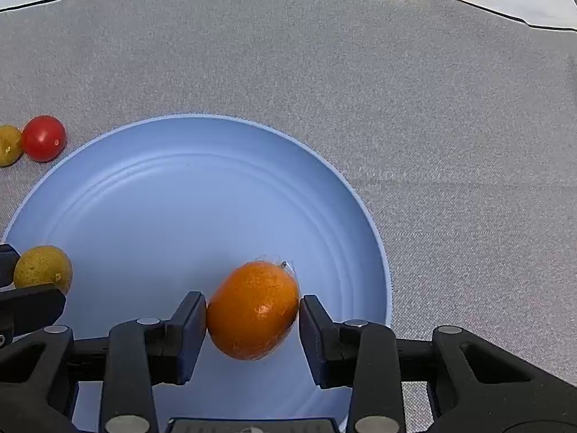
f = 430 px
camera-to-blue plate located at (164, 204) distance:
23.5cm
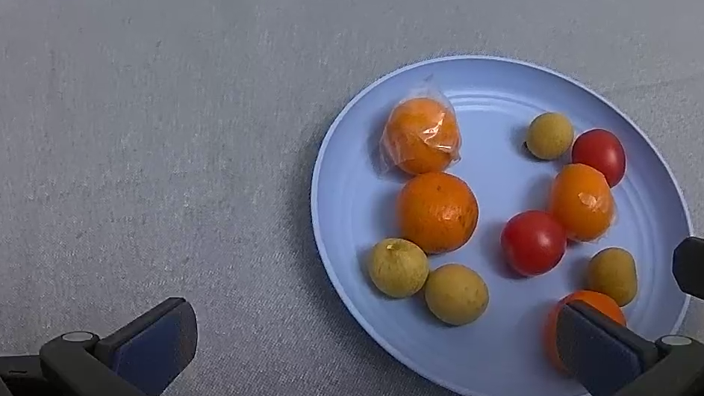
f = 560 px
camera-to-light blue plate located at (492, 360) distance:
23.4cm
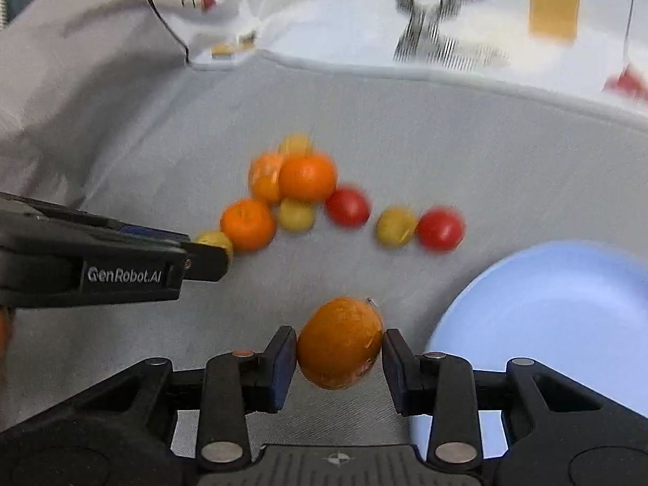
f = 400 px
camera-to-orange located at (247, 222) distance:
26.7cm
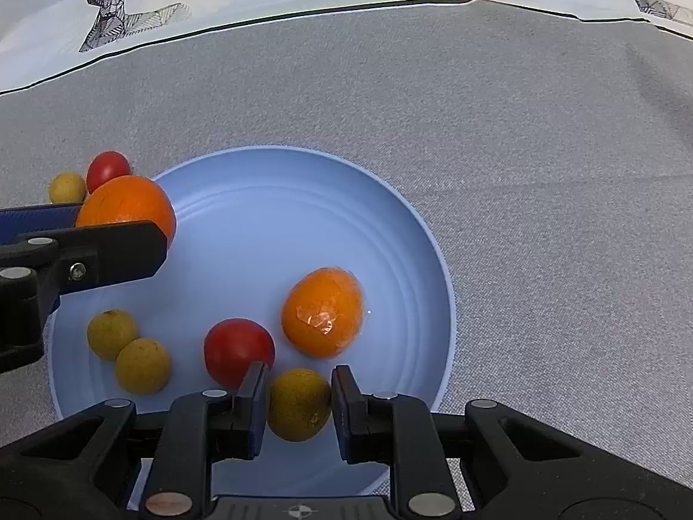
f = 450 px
camera-to-blue plate located at (260, 216) distance:
24.7cm
